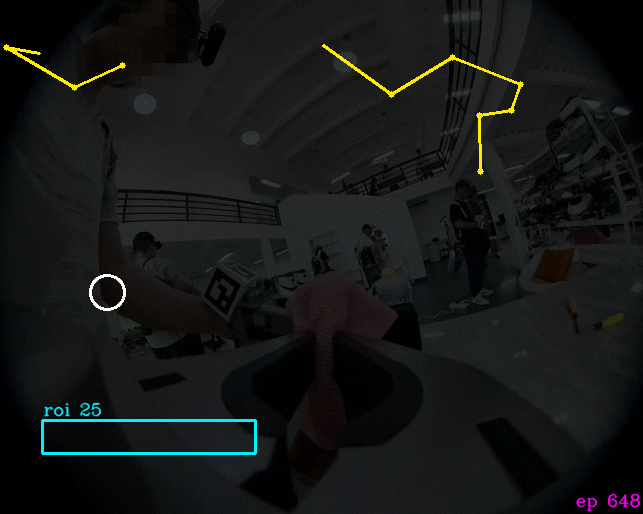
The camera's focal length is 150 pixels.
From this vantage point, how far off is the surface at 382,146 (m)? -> 6.4
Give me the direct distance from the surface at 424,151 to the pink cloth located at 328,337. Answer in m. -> 8.8
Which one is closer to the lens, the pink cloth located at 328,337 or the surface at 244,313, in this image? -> pink cloth located at 328,337
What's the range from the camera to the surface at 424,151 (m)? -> 5.5
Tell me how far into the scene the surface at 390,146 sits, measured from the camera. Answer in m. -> 6.4
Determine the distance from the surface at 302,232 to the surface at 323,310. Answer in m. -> 4.8
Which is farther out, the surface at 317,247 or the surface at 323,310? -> surface at 317,247
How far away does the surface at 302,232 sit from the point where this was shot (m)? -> 4.7
